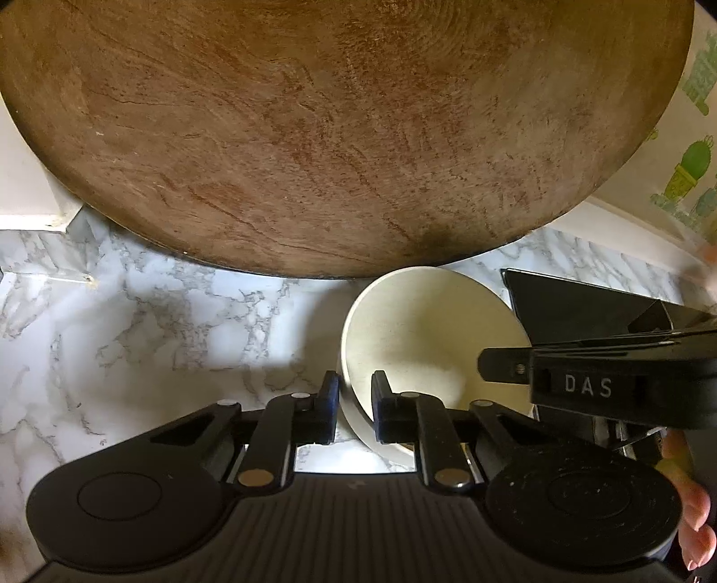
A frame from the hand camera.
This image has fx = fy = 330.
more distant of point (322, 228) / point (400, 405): Point (322, 228)
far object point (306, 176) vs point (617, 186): Point (617, 186)
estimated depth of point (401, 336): 18.6 centimetres
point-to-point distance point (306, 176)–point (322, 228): 4.2 centimetres
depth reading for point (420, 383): 18.6 centimetres
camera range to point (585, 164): 16.3 centimetres
